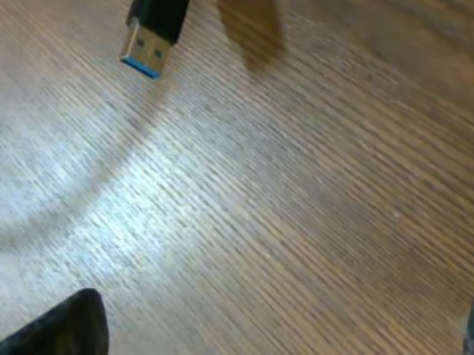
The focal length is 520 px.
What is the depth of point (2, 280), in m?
0.224
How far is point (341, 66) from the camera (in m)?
0.146
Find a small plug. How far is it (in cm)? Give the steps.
Location: (158, 11)
Edge pixels: (128, 14), (180, 31)
Apparent size = √((180 - 128)² + (31 - 14)²) = 55 px
Actual size ≈ 1.6 cm
Distance from the camera = focal length · actual size / apparent size = 520 · 1.6 / 55 = 15.1 cm
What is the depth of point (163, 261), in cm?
17.5
